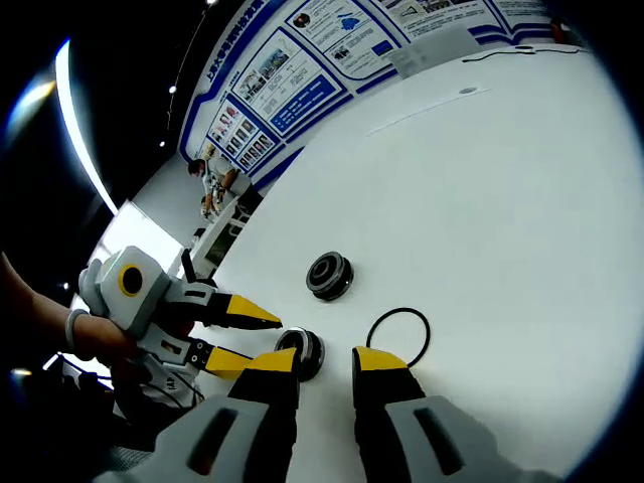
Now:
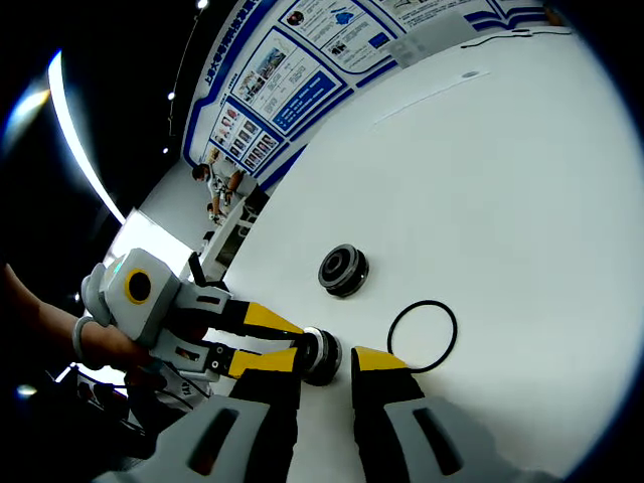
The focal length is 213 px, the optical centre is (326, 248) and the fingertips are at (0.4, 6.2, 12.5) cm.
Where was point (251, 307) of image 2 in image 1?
[233, 299]
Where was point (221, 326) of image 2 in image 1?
[207, 320]
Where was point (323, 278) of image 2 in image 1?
[310, 282]
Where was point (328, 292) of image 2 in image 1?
[315, 295]
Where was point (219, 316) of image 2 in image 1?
[205, 308]
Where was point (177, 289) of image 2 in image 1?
[167, 286]
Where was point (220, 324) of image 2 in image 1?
[205, 318]
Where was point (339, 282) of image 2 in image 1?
[325, 286]
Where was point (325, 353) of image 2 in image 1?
[309, 352]
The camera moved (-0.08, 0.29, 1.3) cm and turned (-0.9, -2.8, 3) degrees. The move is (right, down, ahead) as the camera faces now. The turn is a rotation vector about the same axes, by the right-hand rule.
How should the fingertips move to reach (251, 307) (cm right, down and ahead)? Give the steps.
In image 1: (233, 299)
Lens distortion: small
Without the rotation = (233, 299) rotated by (0.9, 2.8, -3) degrees = (248, 299)
Parallax in y = 299 - 307 = -8 px, too small to triangulate
Depth by eye ≈ 15.3 cm
Right of the camera ≈ -5.8 cm
Down from the camera ≈ 4.5 cm
From the fingertips = (right, down, depth) - fingertips = (-5.8, 4.5, 15.3) - (0.4, 6.2, 12.5) = (-6.2, -1.7, 2.8) cm
Is that point where the fingertips would close? no
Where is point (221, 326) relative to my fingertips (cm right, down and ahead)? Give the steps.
In image 1: (207, 320)
Lens distortion: too large to triangulate
Depth by eye ≈ 15.5 cm
Right of the camera ≈ -8.7 cm
Down from the camera ≈ 6.5 cm
From the fingertips = (right, down, depth) - fingertips = (-8.7, 6.5, 15.5) - (0.4, 6.2, 12.5) = (-9.1, 0.3, 3.0) cm
Is that point where the fingertips would close? no
